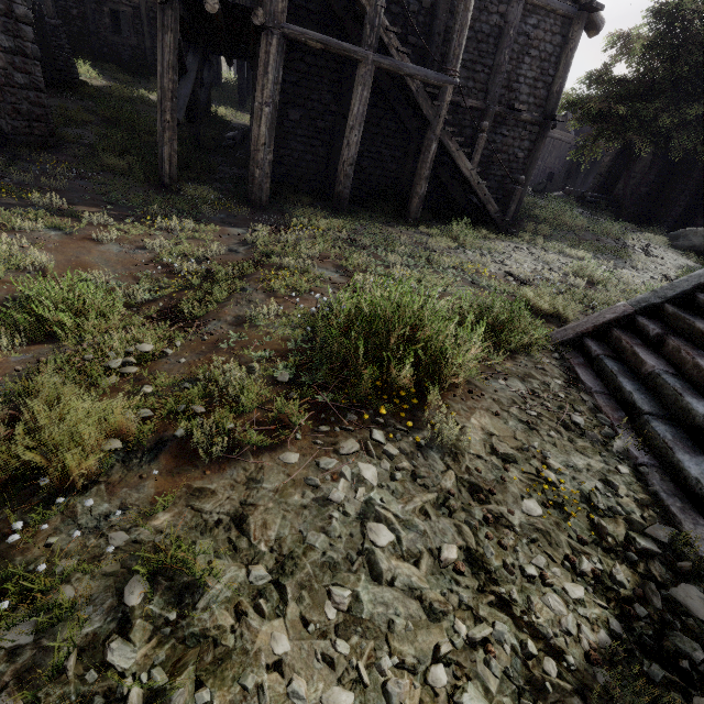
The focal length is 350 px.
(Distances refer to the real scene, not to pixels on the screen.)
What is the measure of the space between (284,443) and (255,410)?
0.39 metres

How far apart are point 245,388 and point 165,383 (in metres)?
0.76

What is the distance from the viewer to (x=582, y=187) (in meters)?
41.9

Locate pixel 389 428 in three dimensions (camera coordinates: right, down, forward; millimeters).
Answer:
(322, 649, 2986)

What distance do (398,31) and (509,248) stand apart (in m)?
6.33

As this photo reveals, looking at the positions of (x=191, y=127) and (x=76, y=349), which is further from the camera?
(x=191, y=127)

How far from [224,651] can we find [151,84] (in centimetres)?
2281

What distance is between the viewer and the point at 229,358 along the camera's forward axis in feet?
11.3

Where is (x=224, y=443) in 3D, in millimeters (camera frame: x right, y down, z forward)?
(-916, 662, 2537)

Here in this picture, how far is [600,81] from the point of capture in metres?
20.3

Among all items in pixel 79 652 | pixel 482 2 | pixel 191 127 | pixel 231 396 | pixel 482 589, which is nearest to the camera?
pixel 79 652

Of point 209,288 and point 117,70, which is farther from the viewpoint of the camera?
point 117,70

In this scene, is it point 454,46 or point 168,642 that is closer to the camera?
point 168,642

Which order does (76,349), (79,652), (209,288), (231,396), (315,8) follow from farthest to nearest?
1. (315,8)
2. (209,288)
3. (76,349)
4. (231,396)
5. (79,652)

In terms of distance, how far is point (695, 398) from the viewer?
11.1ft

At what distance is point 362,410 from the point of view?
9.77 feet

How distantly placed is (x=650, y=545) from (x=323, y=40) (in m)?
11.0

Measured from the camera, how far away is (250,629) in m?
1.65

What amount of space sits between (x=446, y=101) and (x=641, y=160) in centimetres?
2530

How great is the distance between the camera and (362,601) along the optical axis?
1836 millimetres

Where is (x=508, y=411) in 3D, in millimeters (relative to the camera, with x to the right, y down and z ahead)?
(1559, 596, 3500)

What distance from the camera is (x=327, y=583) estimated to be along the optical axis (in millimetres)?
1877

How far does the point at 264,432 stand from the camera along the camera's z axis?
2.69m
